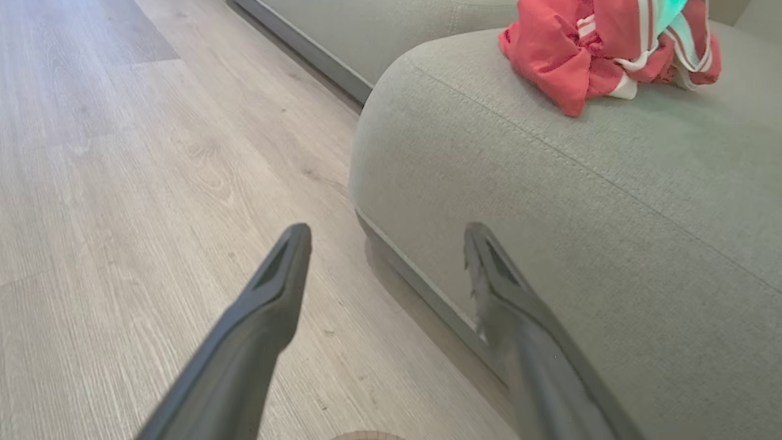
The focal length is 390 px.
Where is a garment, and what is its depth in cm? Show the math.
Location: (609, 32)
Opposite edges: (518, 19), (707, 5)
Apparent size = √((707 − 518)² + (19 − 5)²) = 190 px
Real size ≈ 18.4 cm
Depth = focal length × real size / apparent size = 390 × 18.4 / 190 = 37.8 cm
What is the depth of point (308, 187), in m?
0.750
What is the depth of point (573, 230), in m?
0.326
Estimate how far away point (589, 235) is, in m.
0.318
